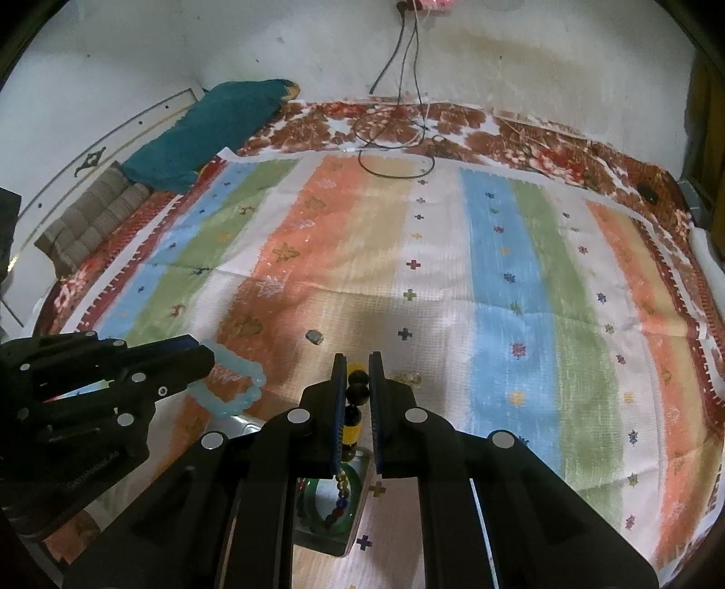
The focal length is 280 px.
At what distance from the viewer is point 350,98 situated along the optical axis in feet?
2.667

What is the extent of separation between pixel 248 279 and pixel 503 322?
0.350 m

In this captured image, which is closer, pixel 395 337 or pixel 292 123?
pixel 395 337

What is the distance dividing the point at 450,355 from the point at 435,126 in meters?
0.696

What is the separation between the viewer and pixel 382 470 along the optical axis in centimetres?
6.7

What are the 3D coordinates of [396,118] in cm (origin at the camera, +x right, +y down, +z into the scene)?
(10.6, -54.1, 72.1)

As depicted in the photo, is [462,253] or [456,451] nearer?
[456,451]

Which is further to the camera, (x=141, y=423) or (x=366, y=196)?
(x=366, y=196)

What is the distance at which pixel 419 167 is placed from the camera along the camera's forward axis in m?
0.561

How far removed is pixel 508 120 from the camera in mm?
664

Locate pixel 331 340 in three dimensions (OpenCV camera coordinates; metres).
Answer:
(-0.035, 0.051, 0.319)

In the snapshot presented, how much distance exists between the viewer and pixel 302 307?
0.348m

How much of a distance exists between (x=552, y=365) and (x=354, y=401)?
28.5 centimetres

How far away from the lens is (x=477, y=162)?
589 millimetres

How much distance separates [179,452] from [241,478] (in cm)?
25.4

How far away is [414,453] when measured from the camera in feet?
0.224

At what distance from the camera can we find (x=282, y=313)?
1.126 feet
